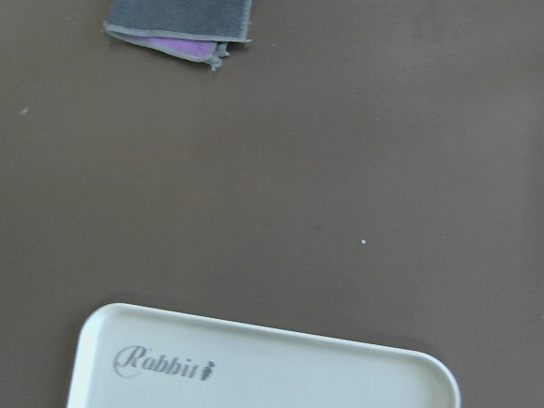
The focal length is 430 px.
Is the separation between pixel (52, 405) and the camera under 10 inches? (Y/N) N.
Is the separation between pixel (220, 292) and the camera under 30 inches? (Y/N) Y.
Is the separation between pixel (138, 331) and the camera under 6 inches? (Y/N) N.
